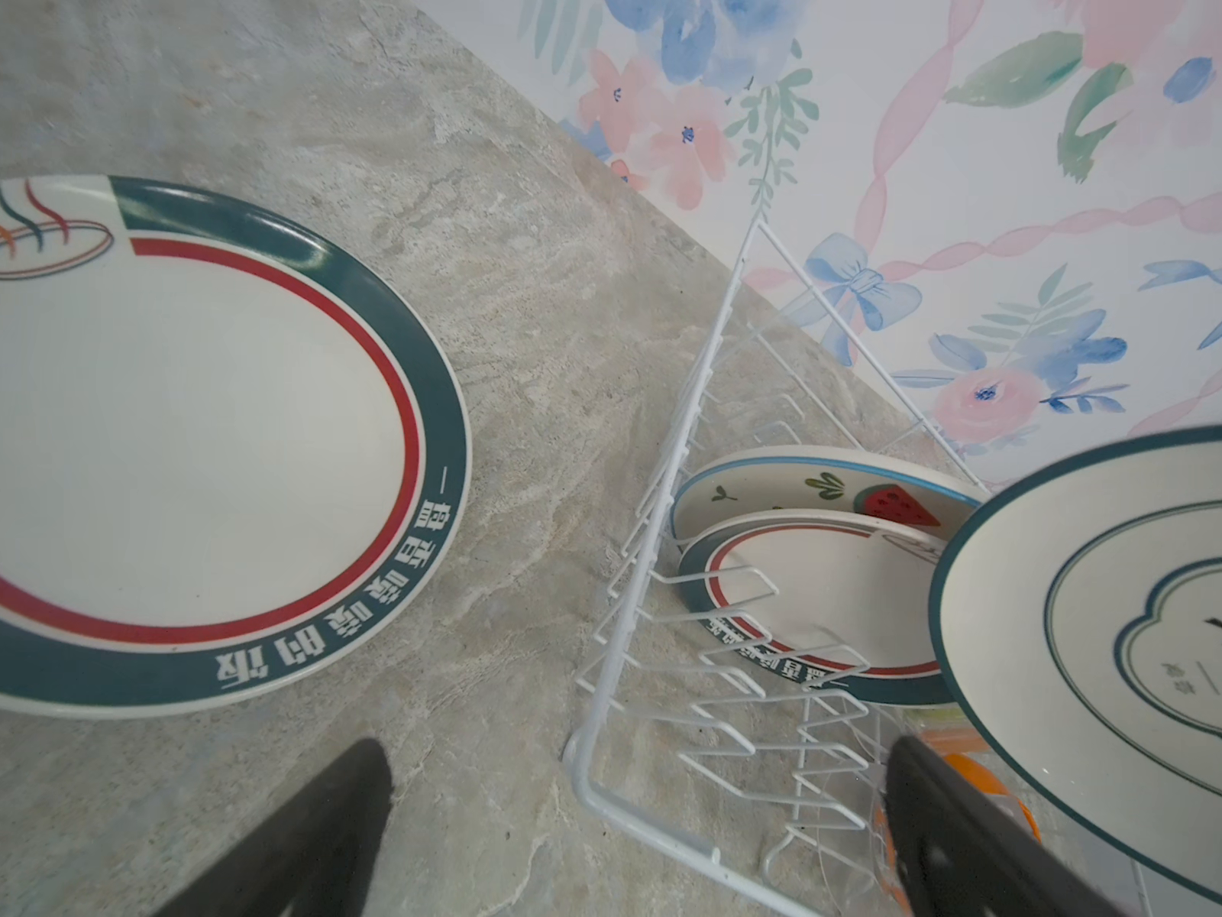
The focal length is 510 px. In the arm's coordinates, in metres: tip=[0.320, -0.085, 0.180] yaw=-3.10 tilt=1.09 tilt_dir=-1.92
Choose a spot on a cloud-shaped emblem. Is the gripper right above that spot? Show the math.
Cloud-shaped emblem: pixel (1186, 635)
Where the gripper would land: (392, 773)
Error right in the picture ~ 0.191 m
Error up in the picture ~ 0.035 m
Picture right, in the arm's axes = (cos(yaw), sin(yaw)) = (cos(-3.10), sin(-3.10)) = (-0.999, -0.042)
Picture up, in the arm's axes = (-sin(yaw), cos(yaw)) = (0.042, -0.999)
Move = error right * picture right + error up * picture up = 0.191 * (-0.999, -0.042) + 0.035 * (0.042, -0.999) = (-0.189, -0.043) m
Target = tip + move = (0.320, -0.085) + (-0.189, -0.043) = (0.131, -0.128) m
Distance to move = sqrt((-0.189)**2 + (-0.043)**2) = 0.194 m
Lined up (within 0.02 m)? 0.194 >= 0.02, so no
